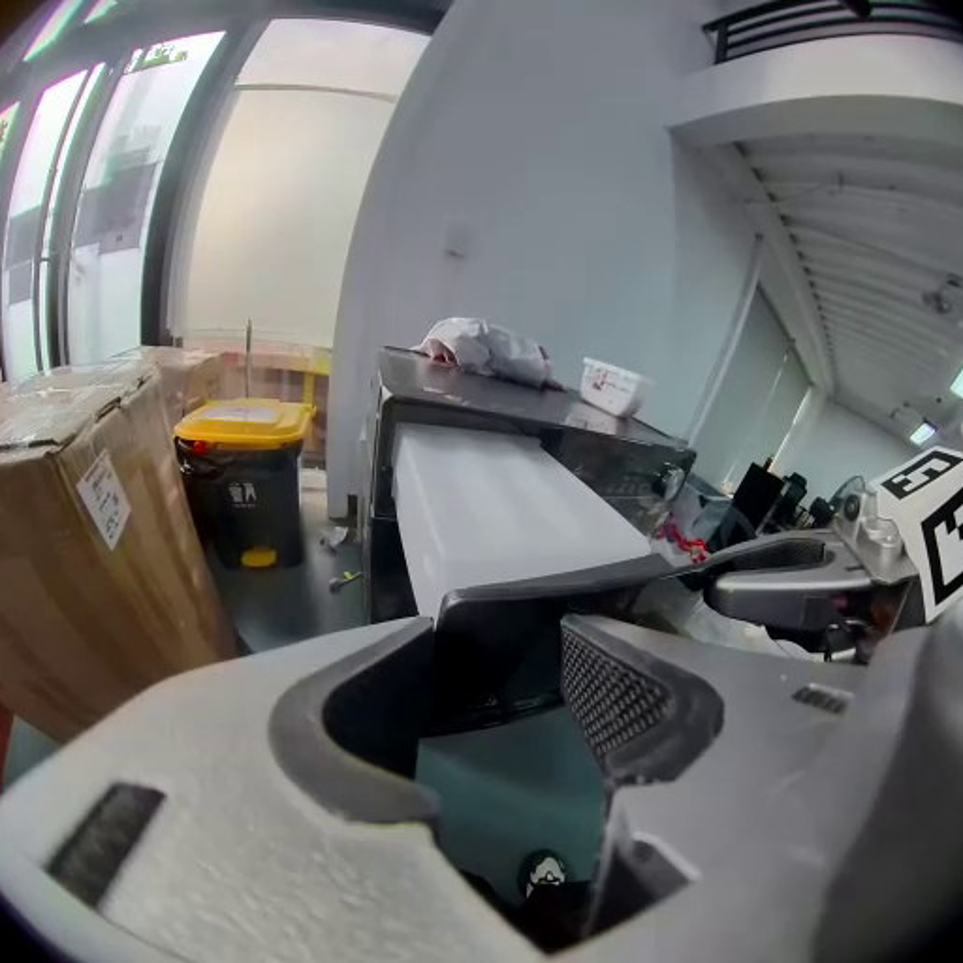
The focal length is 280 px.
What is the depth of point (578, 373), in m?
1.317
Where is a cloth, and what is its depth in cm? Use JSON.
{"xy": [476, 347], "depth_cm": 51.6}
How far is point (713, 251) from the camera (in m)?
1.184
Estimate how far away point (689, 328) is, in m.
1.423
